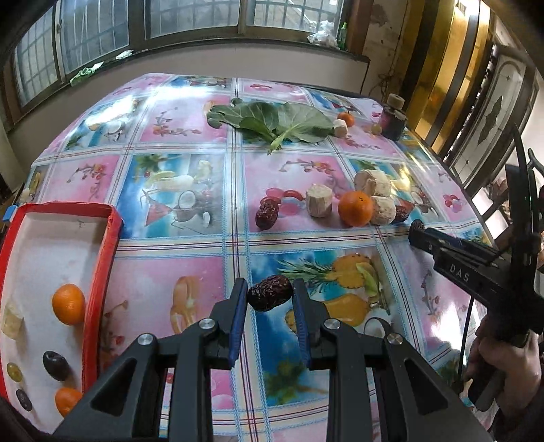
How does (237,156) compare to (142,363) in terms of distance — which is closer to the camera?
(142,363)

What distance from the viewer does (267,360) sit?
0.407 feet

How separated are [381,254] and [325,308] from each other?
0.129 metres

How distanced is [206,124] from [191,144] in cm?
4.6

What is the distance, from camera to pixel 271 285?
0.112m

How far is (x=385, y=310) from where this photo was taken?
0.491ft

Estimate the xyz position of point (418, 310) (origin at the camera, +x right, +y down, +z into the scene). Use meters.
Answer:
(0.139, 0.075, 0.149)

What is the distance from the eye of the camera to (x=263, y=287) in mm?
112

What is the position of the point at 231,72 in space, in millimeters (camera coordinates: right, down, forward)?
(-205, -828, 866)

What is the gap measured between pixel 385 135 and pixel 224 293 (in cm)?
39.5

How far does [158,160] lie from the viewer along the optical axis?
8.64 inches

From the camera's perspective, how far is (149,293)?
14.1 cm

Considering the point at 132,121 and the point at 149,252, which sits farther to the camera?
the point at 132,121

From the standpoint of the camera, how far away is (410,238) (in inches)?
7.50

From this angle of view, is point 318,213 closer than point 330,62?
Yes

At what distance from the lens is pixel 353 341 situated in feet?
0.206

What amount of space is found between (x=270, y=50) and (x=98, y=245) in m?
1.157

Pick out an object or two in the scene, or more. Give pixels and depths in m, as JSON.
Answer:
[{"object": "wrinkled dark red date", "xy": [270, 298], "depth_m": 0.110}, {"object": "red-rimmed tray", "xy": [100, 272], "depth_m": 0.118}]
